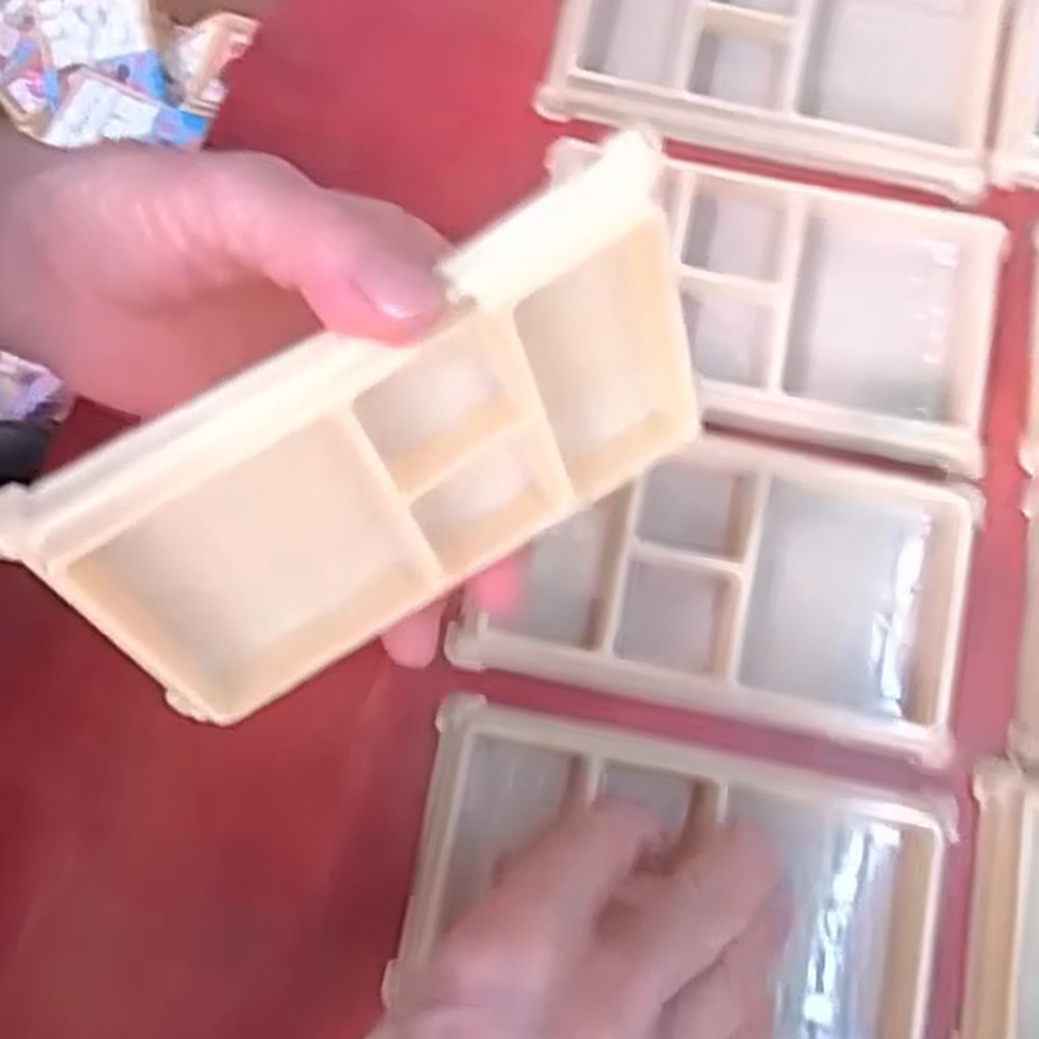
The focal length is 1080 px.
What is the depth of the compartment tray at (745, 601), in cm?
29.8
